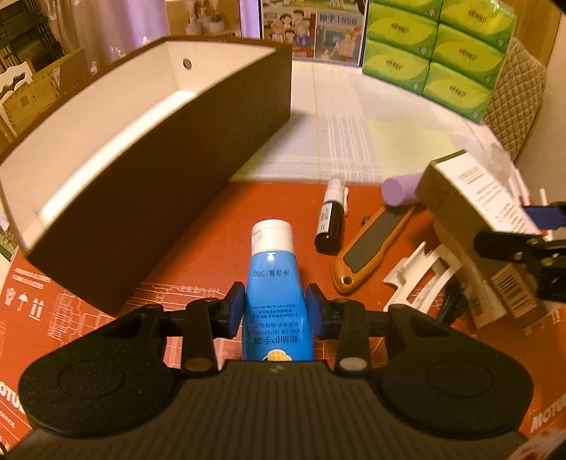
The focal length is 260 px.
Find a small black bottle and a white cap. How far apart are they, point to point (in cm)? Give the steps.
Small black bottle: pixel (331, 218), depth: about 23.6 cm
White cap: pixel (270, 235), depth: about 16.3 cm
Gap across the image: about 5.5 cm
Depth gap = 23.6 - 16.3 = 7.3 cm
Straight-line distance = sqrt(gap across the image^2 + depth gap^2) = sqrt(5.5^2 + 7.3^2) = 9.1 cm
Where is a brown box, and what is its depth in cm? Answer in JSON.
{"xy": [446, 189], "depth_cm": 16.0}
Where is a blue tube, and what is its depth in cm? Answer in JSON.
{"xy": [278, 333], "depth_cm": 12.5}
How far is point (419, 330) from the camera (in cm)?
7.7
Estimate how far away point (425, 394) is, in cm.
4.4
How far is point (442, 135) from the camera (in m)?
0.349
